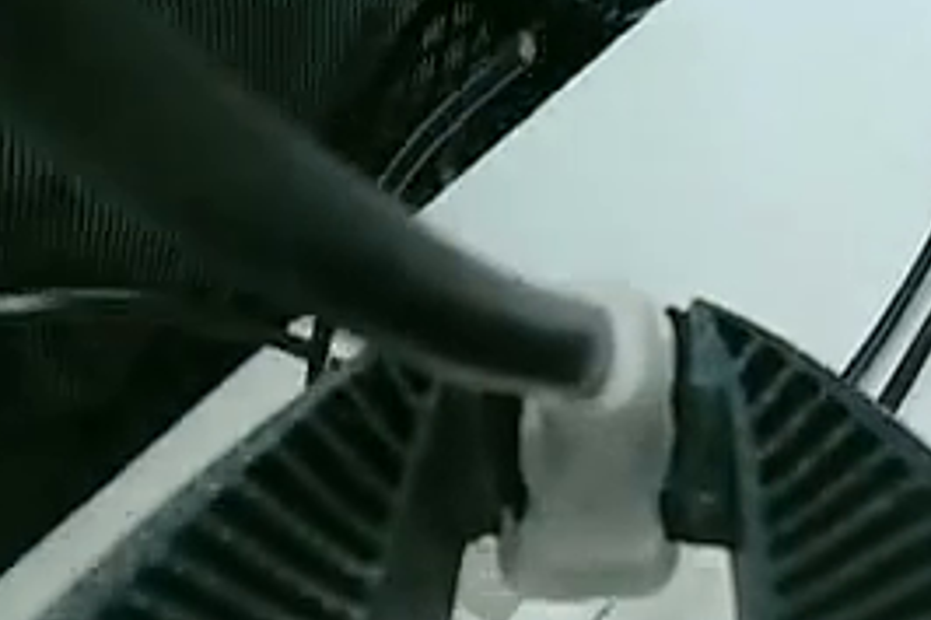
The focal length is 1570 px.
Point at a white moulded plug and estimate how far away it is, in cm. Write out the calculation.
Position in the image: (579, 488)
Opposite edges: (519, 444), (670, 444)
Size in pixels = 670 − 519 = 151 px
Actual size ≈ 1.2 cm
Depth = focal length × actual size / size in pixels = 1570 × 1.2 / 151 = 12.5 cm
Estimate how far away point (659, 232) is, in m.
0.39
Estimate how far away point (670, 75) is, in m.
0.43
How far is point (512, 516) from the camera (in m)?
0.13
